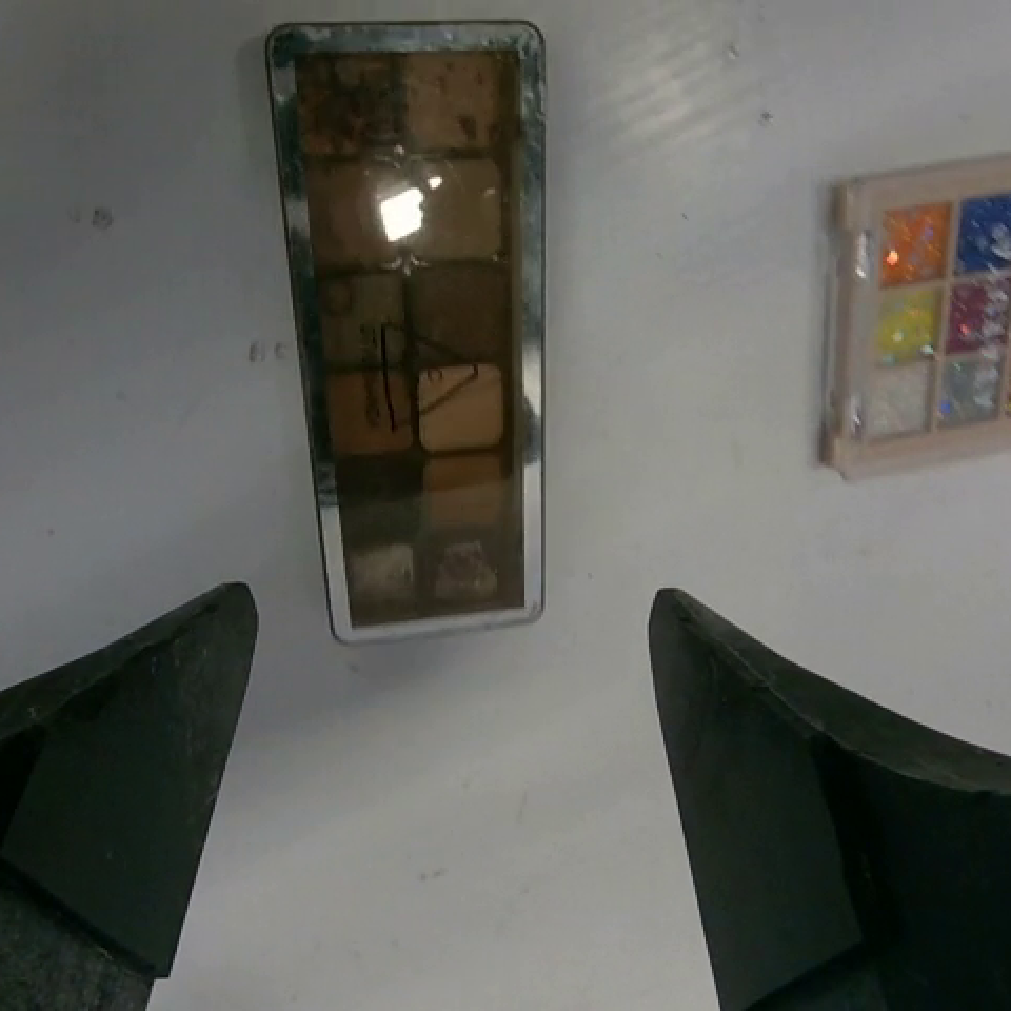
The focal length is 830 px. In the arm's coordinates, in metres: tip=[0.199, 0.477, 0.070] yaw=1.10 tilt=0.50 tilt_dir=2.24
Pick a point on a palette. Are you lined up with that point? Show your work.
Palette: at (407, 125)
Where the gripper would land: (411, 504)
Error right in the picture ≈ 0.002 m
Error up in the picture ≈ 0.080 m
Picture right, in the arm's axes = (cos(yaw), sin(yaw)) = (cos(1.10), sin(1.10)) = (0.454, 0.891)
Picture up, in the arm's axes = (-sin(yaw), cos(yaw)) = (-0.891, 0.454)
Move = error right * picture right + error up * picture up = 0.002 * (0.454, 0.891) + 0.080 * (-0.891, 0.454) = (-0.070, 0.038) m
Goal = tip + move = (0.199, 0.477) + (-0.070, 0.038) = (0.129, 0.515) m
Length of the move = sqrt((-0.070)^2 + 0.038^2) = 0.080 m
Lined up (within 0.02 m)? 0.080 >= 0.02, so no
